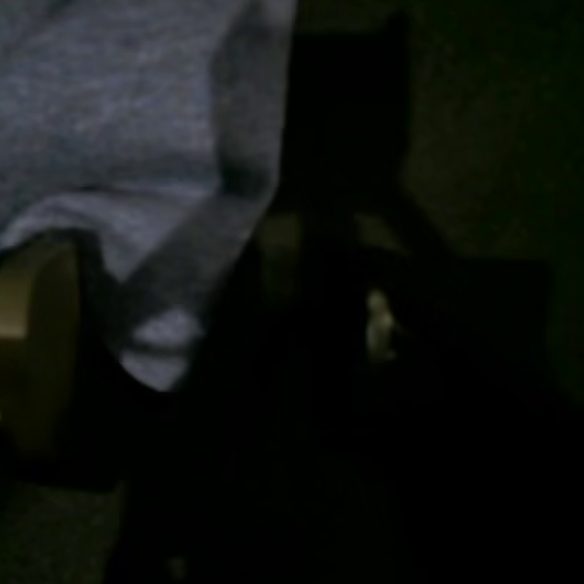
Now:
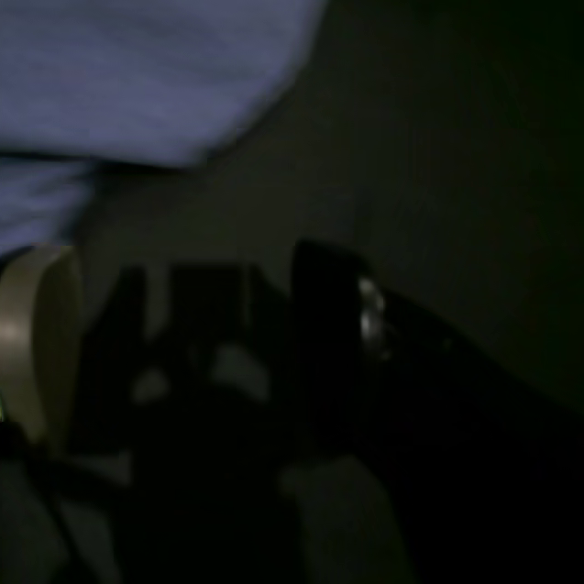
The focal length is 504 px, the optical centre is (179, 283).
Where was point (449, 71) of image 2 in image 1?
out of view
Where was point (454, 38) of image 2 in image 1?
out of view
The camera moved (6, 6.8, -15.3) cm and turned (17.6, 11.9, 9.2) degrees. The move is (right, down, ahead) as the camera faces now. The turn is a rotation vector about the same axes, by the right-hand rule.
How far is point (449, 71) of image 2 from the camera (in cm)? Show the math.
Same point in image 1: out of view, so can't triangulate
Depth by eye ≈ 28.4 cm
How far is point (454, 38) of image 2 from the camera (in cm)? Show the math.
Same point in image 1: out of view, so can't triangulate
Depth by eye ≈ 29.0 cm
